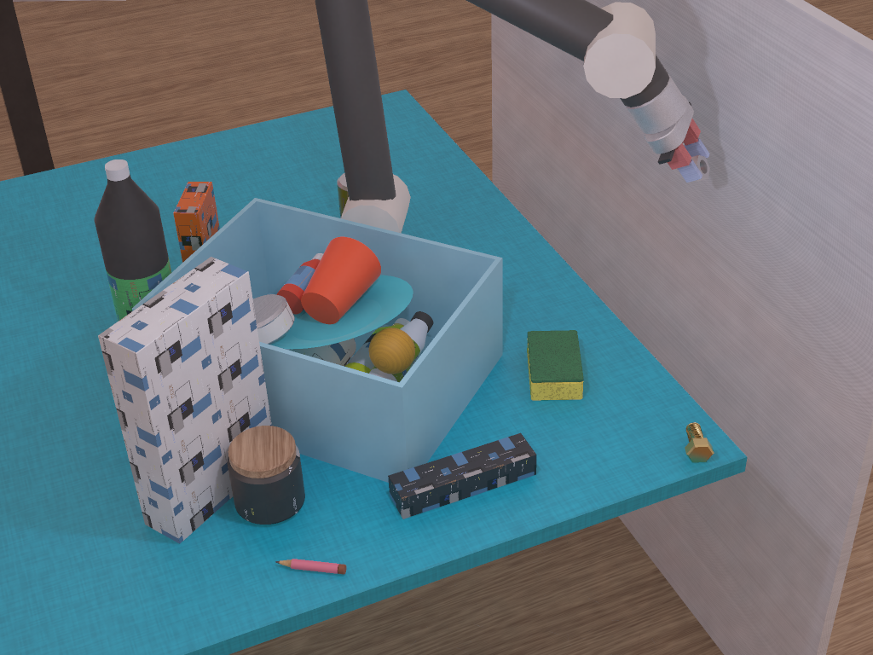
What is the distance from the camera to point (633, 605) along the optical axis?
2395 mm

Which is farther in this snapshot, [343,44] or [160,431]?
[343,44]

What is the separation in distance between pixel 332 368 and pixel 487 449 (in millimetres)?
229

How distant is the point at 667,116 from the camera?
169.1 centimetres

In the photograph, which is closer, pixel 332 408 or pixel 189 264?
pixel 332 408

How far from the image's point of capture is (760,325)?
188.2 centimetres

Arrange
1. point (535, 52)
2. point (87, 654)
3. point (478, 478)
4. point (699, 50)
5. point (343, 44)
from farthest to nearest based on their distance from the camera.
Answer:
1. point (535, 52)
2. point (699, 50)
3. point (343, 44)
4. point (478, 478)
5. point (87, 654)

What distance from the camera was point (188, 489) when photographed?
1522 millimetres

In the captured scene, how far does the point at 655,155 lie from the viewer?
2.040 meters

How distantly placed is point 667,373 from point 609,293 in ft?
1.898

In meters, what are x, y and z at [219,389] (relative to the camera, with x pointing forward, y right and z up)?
(1.507, -0.261, -0.074)

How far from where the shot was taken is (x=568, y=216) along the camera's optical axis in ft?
7.918

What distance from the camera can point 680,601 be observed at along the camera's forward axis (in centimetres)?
239.8

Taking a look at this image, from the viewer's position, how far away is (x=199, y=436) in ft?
4.933

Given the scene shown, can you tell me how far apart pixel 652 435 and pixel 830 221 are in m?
0.367

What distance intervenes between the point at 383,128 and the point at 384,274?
0.687ft

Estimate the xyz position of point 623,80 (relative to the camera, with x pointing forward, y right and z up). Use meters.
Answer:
(1.642, 0.245, 0.323)
